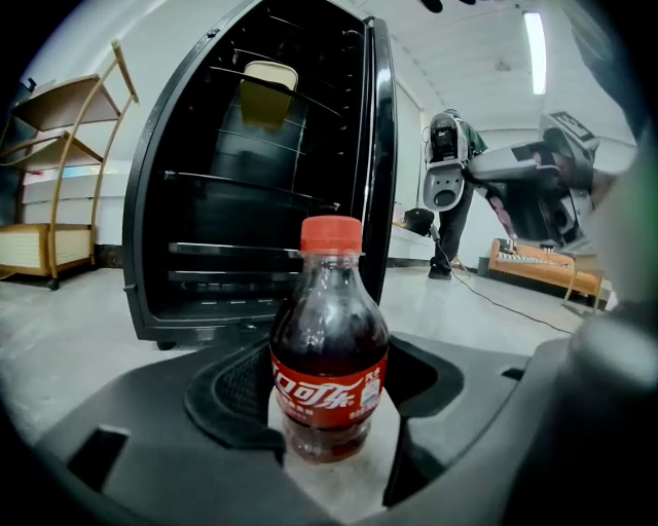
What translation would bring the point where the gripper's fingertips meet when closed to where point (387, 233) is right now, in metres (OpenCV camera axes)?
(0.100, -0.102, 0.161)

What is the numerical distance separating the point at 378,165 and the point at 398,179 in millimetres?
1762

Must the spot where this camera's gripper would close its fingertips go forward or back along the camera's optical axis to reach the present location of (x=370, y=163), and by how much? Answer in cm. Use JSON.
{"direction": "forward", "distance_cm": 16.2}

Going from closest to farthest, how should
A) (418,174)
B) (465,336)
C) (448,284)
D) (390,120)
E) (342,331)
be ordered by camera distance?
(342,331) → (390,120) → (465,336) → (448,284) → (418,174)

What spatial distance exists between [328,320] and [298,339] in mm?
22

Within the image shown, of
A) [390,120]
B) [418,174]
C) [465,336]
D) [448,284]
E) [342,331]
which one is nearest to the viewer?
[342,331]

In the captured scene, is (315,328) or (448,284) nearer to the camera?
(315,328)

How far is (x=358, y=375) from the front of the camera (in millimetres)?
81

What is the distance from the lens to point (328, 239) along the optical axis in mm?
93

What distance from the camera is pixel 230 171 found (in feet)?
1.19

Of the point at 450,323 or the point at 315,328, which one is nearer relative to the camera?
the point at 315,328

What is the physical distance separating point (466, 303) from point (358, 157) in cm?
79.6

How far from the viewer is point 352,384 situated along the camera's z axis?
7.9 centimetres

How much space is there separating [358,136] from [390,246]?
1121 millimetres

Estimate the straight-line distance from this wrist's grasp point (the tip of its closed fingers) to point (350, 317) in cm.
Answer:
2.8

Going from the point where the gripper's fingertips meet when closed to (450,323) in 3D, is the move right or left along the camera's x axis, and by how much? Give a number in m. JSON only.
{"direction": "right", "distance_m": 0.385}

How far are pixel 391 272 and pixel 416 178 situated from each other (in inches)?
68.97

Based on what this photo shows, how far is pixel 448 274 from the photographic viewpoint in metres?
1.09

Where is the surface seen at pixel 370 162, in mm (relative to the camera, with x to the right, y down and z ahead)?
(84, -193, 272)

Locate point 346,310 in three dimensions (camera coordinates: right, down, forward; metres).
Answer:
(0.011, 0.031, 0.091)

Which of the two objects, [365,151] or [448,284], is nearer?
[365,151]

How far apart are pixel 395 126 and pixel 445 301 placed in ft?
2.33

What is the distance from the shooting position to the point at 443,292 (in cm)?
74.6

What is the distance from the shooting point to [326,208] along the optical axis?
324mm

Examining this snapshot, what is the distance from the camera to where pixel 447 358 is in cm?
6.3

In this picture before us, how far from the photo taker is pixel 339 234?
0.09 metres

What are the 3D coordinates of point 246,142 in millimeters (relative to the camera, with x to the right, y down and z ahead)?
(-242, -350, 362)
